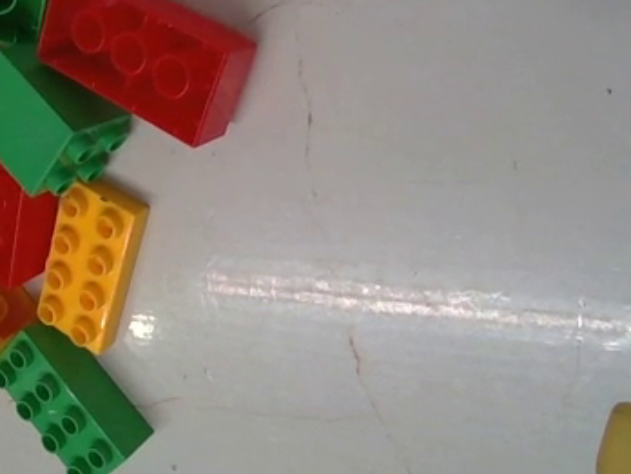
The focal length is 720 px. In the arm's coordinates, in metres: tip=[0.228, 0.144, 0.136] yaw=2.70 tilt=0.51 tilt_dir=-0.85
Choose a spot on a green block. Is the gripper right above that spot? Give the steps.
Green block: pixel (89, 425)
Where the gripper would land: (447, 194)
Offset right in the image ≈ -0.121 m
Offset up in the image ≈ -0.104 m
Image right, in the arm's axes = (cos(yaw), sin(yaw)) = (cos(2.70), sin(2.70)) = (-0.904, 0.427)
Image up, in the arm's axes = (-sin(yaw), cos(yaw)) = (-0.427, -0.904)
Move = offset right × image right + offset up × image up = -0.121 × (-0.904, 0.427) + (-0.104) × (-0.427, -0.904) = (0.154, 0.042) m
Goal = tip + move = (0.228, 0.144) + (0.154, 0.042) = (0.382, 0.186) m
Length of the move = √(0.154² + 0.042²) = 0.160 m
Lined up (within 0.02 m)? 0.160 ≥ 0.02, so no
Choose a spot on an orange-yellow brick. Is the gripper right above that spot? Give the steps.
Orange-yellow brick: pixel (98, 235)
Where the gripper would land: (447, 194)
Offset right in the image ≈ -0.115 m
Offset up in the image ≈ -0.028 m
Image right, in the arm's axes = (cos(yaw), sin(yaw)) = (cos(2.70), sin(2.70)) = (-0.904, 0.427)
Image up, in the arm's axes = (-sin(yaw), cos(yaw)) = (-0.427, -0.904)
Move = offset right × image right + offset up × image up = -0.115 × (-0.904, 0.427) + (-0.028) × (-0.427, -0.904) = (0.116, -0.024) m
Goal = tip + move = (0.228, 0.144) + (0.116, -0.024) = (0.344, 0.120) m
Length of the move = √(0.116² + (-0.024)²) = 0.118 m
Lined up (within 0.02 m)? 0.118 ≥ 0.02, so no
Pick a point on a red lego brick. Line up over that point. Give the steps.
Red lego brick: pixel (165, 62)
Where the gripper would land: (447, 194)
Offset right in the image ≈ -0.079 m
Offset up in the image ≈ 0.034 m
Image right, in the arm's axes = (cos(yaw), sin(yaw)) = (cos(2.70), sin(2.70)) = (-0.904, 0.427)
Image up, in the arm's axes = (-sin(yaw), cos(yaw)) = (-0.427, -0.904)
Move = offset right × image right + offset up × image up = -0.079 × (-0.904, 0.427) + 0.034 × (-0.427, -0.904) = (0.057, -0.064) m
Goal = tip + move = (0.228, 0.144) + (0.057, -0.064) = (0.285, 0.080) m
Length of the move = √(0.057² + (-0.064)²) = 0.086 m
Lined up to begin with (within 0.02 m)? 0.086 ≥ 0.02, so no
